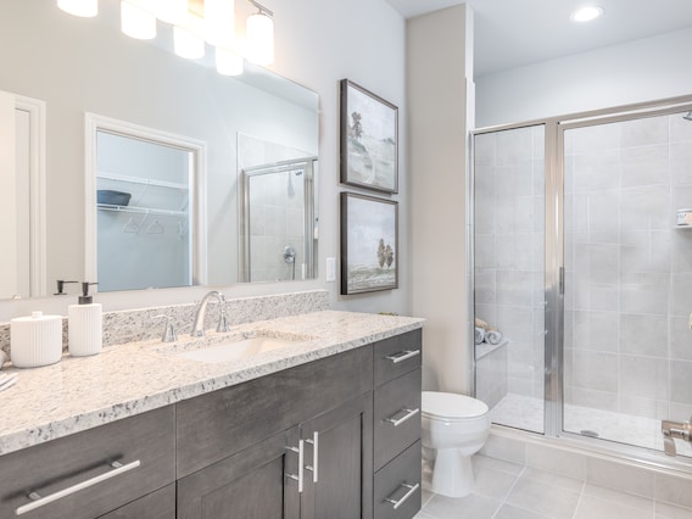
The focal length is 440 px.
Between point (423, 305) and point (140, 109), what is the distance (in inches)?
75.5

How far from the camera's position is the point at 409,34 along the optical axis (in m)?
2.78

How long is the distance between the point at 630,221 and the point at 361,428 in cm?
229

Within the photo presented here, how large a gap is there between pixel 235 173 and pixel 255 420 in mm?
973

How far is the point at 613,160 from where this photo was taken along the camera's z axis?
271cm

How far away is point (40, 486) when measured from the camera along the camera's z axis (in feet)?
2.35

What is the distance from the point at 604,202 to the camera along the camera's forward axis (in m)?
2.76

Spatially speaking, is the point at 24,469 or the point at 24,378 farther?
the point at 24,378

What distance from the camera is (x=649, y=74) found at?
288cm

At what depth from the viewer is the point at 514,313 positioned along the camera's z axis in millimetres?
2803

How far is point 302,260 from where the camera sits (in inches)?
79.4

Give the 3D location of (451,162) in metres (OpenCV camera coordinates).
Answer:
(0.64, -0.59, 2.63)

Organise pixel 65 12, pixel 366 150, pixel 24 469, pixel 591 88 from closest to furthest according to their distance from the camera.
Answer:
pixel 24 469, pixel 65 12, pixel 366 150, pixel 591 88

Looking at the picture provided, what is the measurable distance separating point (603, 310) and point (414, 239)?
133 cm

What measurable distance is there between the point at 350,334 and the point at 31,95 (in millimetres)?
1122

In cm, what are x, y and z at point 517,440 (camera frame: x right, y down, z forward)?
(97, 102, 245)

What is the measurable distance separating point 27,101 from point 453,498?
2242 millimetres

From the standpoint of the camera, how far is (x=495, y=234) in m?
2.75

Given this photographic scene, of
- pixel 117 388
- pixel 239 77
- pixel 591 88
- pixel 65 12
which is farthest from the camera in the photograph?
pixel 591 88

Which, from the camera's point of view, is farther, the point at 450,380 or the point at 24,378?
the point at 450,380

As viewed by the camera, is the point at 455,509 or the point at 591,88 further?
the point at 591,88

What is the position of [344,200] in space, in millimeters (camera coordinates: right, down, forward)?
(-7, -301, 2229)

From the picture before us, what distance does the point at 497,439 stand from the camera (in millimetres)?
2506
